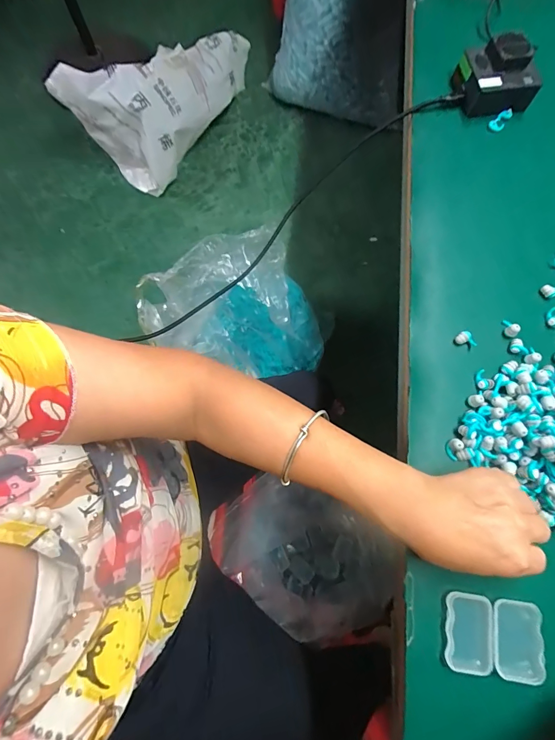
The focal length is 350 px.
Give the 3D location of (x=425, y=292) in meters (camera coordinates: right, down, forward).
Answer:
(0.155, -0.081, 0.369)

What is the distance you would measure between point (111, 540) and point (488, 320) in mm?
399

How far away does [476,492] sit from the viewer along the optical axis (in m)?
0.263

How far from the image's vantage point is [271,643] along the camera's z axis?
19.06 inches

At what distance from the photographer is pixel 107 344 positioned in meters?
0.254

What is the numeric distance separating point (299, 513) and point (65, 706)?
653mm

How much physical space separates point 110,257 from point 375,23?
107.9 centimetres

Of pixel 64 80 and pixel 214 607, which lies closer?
pixel 214 607

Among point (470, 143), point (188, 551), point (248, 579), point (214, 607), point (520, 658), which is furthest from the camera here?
point (248, 579)

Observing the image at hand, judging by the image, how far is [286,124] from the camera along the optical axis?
1337mm

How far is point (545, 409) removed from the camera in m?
0.311

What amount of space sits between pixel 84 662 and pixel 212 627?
12.02 inches

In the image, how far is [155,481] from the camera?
36.6 cm

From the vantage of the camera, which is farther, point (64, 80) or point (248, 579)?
point (64, 80)

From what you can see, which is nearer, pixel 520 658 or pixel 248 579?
pixel 520 658

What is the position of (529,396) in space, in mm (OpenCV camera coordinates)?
(226, 23, 317)

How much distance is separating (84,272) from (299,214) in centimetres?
76.8

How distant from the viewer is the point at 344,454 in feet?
0.916

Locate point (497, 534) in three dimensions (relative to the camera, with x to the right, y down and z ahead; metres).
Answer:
(0.153, 0.114, 0.246)

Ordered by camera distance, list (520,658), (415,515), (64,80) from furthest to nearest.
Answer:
(64,80) > (520,658) > (415,515)

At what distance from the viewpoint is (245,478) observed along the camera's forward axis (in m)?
0.556

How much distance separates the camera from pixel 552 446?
29.2 cm

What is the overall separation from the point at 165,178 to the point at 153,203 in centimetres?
9.7
